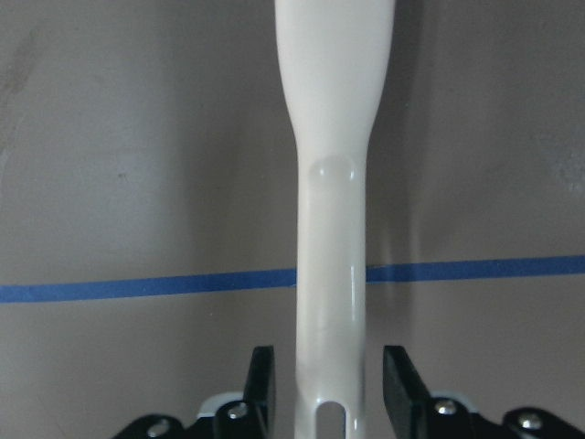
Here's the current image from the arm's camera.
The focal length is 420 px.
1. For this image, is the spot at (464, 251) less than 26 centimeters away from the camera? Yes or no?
Yes
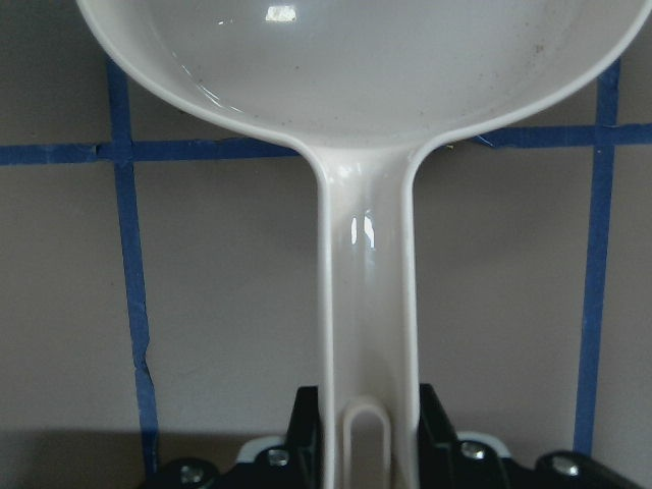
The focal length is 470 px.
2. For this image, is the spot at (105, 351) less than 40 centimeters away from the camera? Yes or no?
Yes
